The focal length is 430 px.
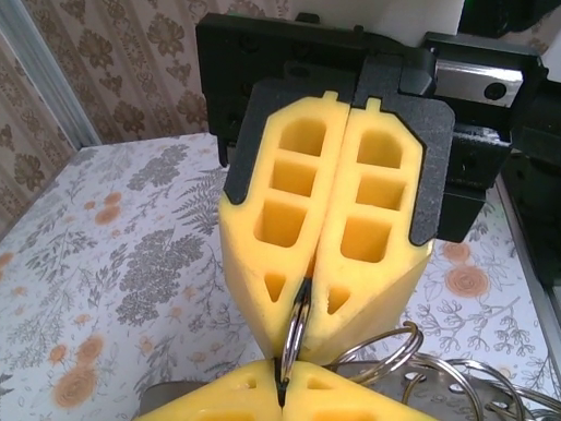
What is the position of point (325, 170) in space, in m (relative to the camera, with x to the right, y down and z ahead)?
(0.011, -0.009, 0.103)

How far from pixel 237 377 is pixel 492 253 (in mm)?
414

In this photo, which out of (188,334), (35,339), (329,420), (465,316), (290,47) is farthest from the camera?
(35,339)

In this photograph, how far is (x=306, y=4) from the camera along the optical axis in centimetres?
13.5

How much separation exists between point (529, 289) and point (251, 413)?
400 mm

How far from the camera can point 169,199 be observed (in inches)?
24.82

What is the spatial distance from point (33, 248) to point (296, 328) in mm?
639

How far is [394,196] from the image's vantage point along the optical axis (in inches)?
4.05

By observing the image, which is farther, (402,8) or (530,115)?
(530,115)

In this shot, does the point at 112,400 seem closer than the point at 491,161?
No

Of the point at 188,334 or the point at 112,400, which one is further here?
the point at 188,334

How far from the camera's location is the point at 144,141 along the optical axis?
31.21 inches

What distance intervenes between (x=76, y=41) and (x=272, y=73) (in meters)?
0.761

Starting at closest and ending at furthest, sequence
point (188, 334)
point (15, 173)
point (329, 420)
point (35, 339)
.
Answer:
1. point (329, 420)
2. point (188, 334)
3. point (35, 339)
4. point (15, 173)

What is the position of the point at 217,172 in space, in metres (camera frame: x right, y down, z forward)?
(-0.096, -0.057, 0.654)

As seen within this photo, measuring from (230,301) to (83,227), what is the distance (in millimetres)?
303

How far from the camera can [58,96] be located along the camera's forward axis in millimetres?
810

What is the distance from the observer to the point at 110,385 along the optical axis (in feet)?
1.328

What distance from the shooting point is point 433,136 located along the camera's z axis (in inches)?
4.18

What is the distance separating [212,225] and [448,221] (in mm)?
435

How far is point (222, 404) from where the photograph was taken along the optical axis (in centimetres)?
7.1

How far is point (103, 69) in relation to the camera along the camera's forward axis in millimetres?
781

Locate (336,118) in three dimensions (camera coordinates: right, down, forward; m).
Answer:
(0.014, -0.023, 0.109)
